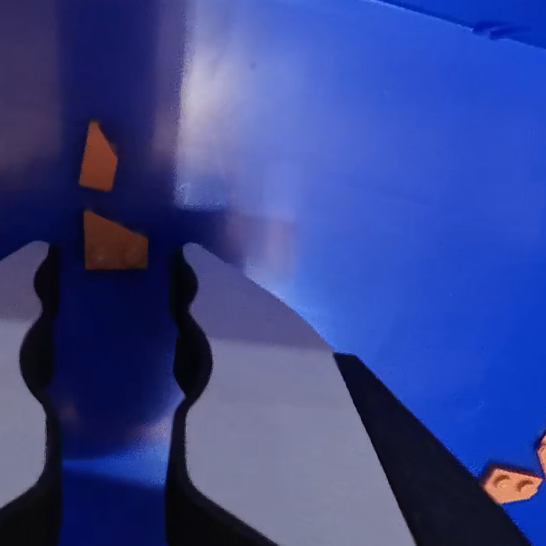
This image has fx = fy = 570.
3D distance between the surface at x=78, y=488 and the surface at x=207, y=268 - 0.096 m.
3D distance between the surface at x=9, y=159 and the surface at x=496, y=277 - 0.131 m.
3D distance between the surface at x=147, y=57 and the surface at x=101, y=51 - 0.010 m.
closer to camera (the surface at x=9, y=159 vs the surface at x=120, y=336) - The surface at x=9, y=159.
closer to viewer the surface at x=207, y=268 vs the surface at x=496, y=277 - The surface at x=207, y=268.
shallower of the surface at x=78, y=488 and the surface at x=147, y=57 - The surface at x=147, y=57.
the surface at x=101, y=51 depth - 0.123 m.
